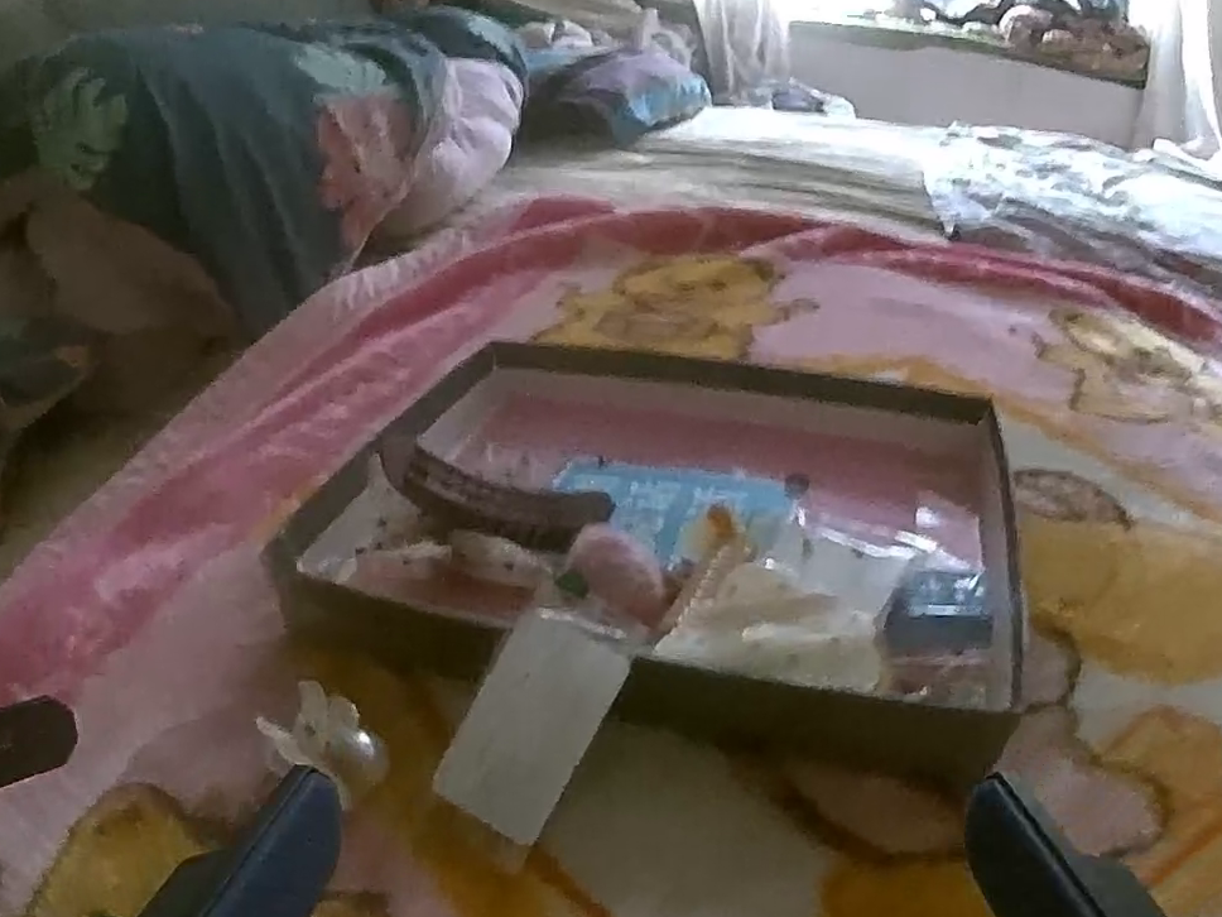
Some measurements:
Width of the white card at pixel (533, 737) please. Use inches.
1.6 in
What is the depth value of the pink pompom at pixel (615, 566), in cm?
29.6 cm
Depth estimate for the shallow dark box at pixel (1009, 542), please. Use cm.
30.2 cm
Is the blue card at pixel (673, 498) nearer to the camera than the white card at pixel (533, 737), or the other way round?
The white card
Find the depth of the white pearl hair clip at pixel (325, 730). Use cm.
24.3 cm
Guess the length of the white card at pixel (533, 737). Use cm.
7.6 cm
